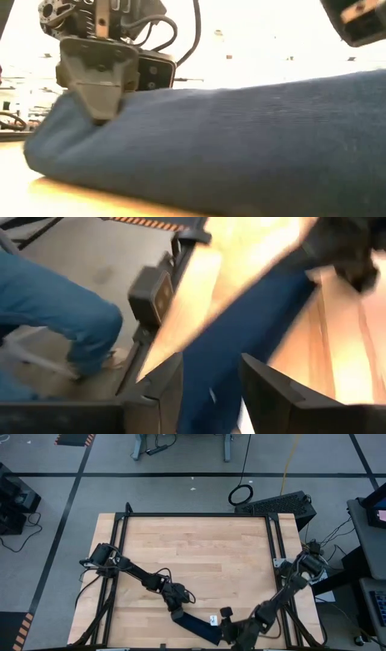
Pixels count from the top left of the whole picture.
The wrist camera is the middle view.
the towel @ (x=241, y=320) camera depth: 22.1 cm
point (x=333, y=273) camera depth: 26.2 cm
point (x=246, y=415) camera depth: 16.8 cm
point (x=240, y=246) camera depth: 29.6 cm
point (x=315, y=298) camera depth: 24.0 cm
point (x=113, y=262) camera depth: 120.2 cm
